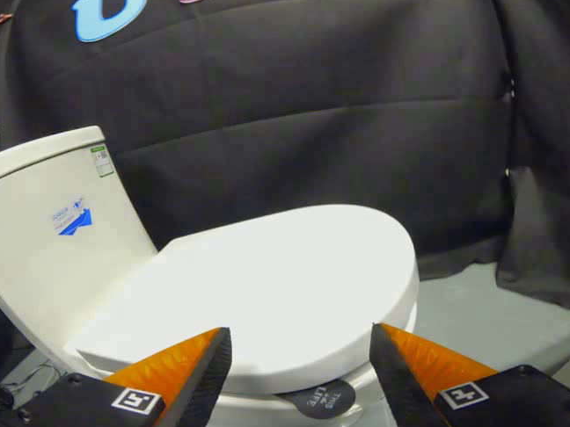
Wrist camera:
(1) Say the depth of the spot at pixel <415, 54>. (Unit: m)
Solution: 0.600m.
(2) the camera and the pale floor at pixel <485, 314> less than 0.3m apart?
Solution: No.
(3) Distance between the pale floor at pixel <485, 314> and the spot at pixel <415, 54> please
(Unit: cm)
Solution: 84.5cm.
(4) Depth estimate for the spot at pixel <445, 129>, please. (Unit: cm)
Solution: 68.2cm.
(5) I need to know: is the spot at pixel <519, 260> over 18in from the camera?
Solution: Yes.
